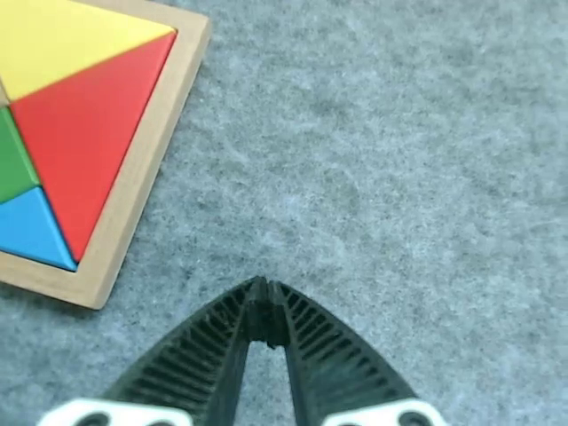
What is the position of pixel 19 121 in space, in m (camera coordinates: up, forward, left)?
(0.034, 0.149, 0.102)

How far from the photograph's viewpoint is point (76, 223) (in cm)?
14.1

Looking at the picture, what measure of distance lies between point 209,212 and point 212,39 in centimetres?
7.6

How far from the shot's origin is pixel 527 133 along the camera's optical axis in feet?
0.535

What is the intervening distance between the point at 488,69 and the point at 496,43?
0.014 m

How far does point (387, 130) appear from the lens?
0.531ft

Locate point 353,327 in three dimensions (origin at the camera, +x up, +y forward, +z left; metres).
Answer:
(-0.041, 0.144, -0.021)

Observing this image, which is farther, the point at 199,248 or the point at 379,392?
the point at 199,248

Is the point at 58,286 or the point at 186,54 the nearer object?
the point at 58,286

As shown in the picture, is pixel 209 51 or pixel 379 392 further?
pixel 209 51

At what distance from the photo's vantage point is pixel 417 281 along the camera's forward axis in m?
0.148

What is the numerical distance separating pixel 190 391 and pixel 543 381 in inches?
4.96

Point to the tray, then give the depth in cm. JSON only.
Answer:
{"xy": [134, 186], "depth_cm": 14.6}

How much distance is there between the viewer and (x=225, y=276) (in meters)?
0.147

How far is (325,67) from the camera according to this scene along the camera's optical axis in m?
0.168

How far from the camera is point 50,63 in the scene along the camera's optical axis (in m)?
0.155

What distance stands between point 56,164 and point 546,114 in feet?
0.630

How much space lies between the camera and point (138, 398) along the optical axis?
0.079 m
